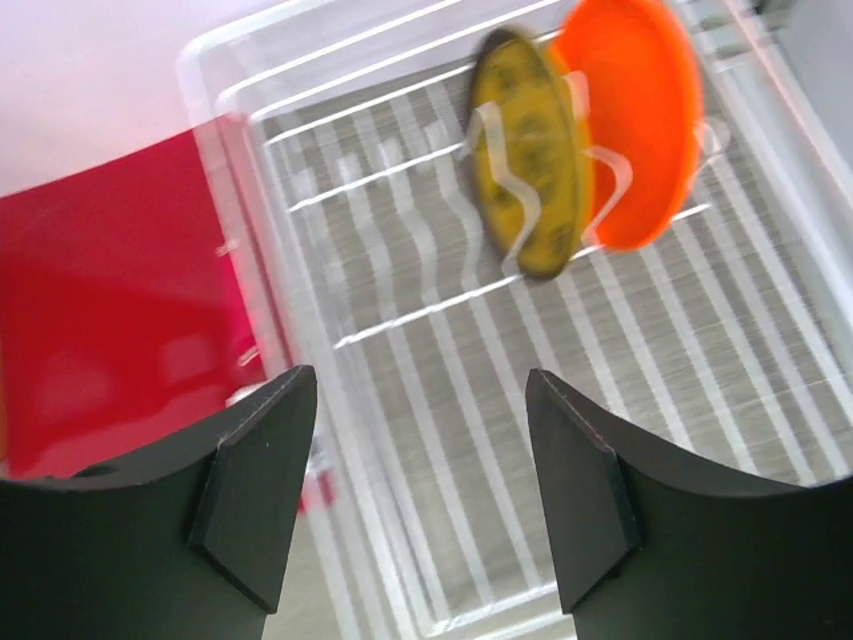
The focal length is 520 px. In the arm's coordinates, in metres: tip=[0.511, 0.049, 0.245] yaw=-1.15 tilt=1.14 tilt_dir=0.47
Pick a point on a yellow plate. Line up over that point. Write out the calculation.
Yellow plate: pixel (516, 76)
Where the gripper would land: (460, 427)
Error right in the picture ≈ 0.041 m
Error up in the picture ≈ 0.187 m
Picture right, in the arm's axes = (cos(yaw), sin(yaw)) = (cos(-1.15), sin(-1.15)) = (0.408, -0.913)
Picture up, in the arm's axes = (-sin(yaw), cos(yaw)) = (0.913, 0.408)
Move = error right × picture right + error up × picture up = 0.041 × (0.408, -0.913) + 0.187 × (0.913, 0.408) = (0.187, 0.039) m
Target = tip + move = (0.511, 0.049) + (0.187, 0.039) = (0.698, 0.088) m
Distance to move = √(0.187² + 0.039²) = 0.191 m
Lined up to begin with (within 0.02 m)? 0.191 ≥ 0.02, so no
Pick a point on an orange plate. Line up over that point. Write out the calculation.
Orange plate: pixel (629, 46)
Where the gripper would land: (460, 427)
Error right in the picture ≈ 0.099 m
Error up in the picture ≈ 0.187 m
Picture right, in the arm's axes = (cos(yaw), sin(yaw)) = (cos(-1.15), sin(-1.15)) = (0.408, -0.913)
Picture up, in the arm's axes = (-sin(yaw), cos(yaw)) = (0.913, 0.408)
Move = error right × picture right + error up × picture up = 0.099 × (0.408, -0.913) + 0.187 × (0.913, 0.408) = (0.211, -0.014) m
Target = tip + move = (0.511, 0.049) + (0.211, -0.014) = (0.722, 0.035) m
Distance to move = √(0.211² + (-0.014)²) = 0.211 m
Lined up to begin with (within 0.02 m)? 0.211 ≥ 0.02, so no
